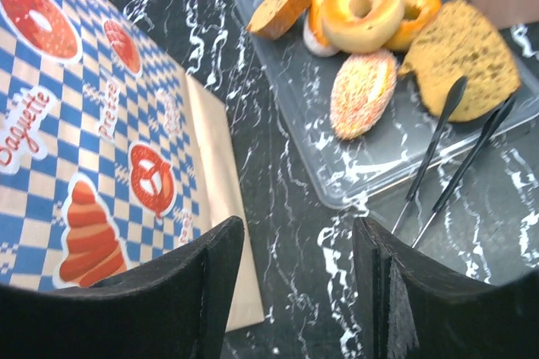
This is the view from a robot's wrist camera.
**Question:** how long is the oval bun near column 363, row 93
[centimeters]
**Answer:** Measured along its longest side, the oval bun near column 363, row 93 is about 9.6 cm.

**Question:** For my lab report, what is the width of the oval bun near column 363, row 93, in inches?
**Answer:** The oval bun near column 363, row 93 measures 2.4 in across.

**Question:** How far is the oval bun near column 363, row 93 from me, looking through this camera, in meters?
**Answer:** The camera is separated from the oval bun near column 363, row 93 by 0.337 m.

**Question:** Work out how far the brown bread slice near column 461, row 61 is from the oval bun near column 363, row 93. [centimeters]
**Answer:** A string stretched from the brown bread slice near column 461, row 61 to the oval bun near column 363, row 93 would measure 9.9 cm.

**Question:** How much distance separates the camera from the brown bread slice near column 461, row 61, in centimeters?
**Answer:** The estimated depth of the brown bread slice near column 461, row 61 from the camera is 31.8 cm.

